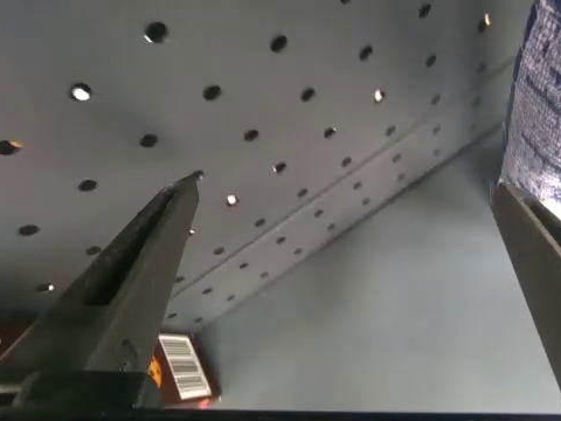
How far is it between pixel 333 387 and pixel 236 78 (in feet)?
0.556

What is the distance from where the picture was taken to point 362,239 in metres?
0.235

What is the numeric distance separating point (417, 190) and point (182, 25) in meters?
0.175

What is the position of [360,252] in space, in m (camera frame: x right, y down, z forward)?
(0.050, 0.026, 0.232)

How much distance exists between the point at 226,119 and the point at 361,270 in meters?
0.134

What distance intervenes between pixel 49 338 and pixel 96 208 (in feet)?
0.230

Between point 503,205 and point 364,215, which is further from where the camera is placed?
point 364,215

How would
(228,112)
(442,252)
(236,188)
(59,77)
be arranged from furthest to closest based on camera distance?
(442,252) > (236,188) > (228,112) > (59,77)

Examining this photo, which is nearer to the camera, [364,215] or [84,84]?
[84,84]

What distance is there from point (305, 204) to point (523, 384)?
0.448 feet

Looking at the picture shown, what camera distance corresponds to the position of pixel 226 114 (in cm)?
13.2

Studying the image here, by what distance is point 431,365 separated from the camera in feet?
0.626

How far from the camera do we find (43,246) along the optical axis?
0.141 m

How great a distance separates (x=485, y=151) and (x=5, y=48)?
9.04 inches

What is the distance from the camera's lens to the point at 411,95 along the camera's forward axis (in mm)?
166

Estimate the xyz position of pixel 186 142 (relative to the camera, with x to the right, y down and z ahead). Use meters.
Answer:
(-0.031, -0.023, 0.133)

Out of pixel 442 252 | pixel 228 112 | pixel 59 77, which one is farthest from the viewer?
pixel 442 252

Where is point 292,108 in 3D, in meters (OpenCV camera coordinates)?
(0.005, -0.038, 0.143)

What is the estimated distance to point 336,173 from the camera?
0.187 metres

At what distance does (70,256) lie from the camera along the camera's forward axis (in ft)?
0.495

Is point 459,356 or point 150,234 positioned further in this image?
point 459,356

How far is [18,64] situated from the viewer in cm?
9.3

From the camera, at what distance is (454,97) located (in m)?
0.182
